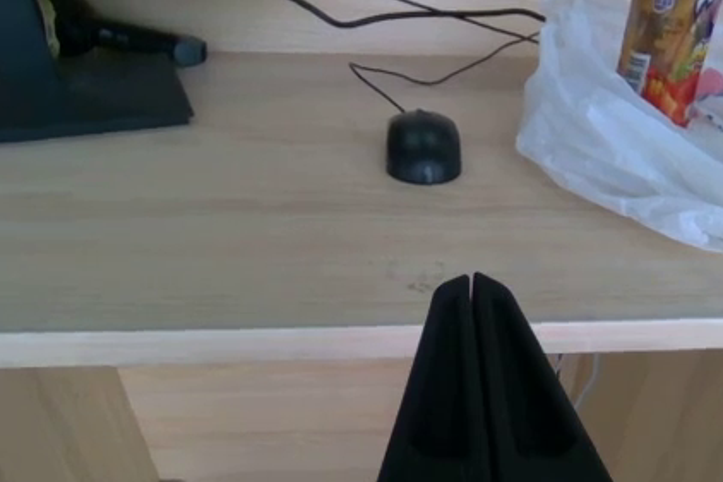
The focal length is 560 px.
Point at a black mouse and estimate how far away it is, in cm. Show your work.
Location: (422, 139)
Endpoints: (388, 147), (460, 147)
Apparent span = 460 − 388 = 72 px
Physical span ≈ 4.9 cm
Depth = focal length × physical span / apparent span = 560 × 4.9 / 72 = 38.1 cm
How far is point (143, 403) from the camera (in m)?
0.894
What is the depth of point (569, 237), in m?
0.320
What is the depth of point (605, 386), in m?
0.816
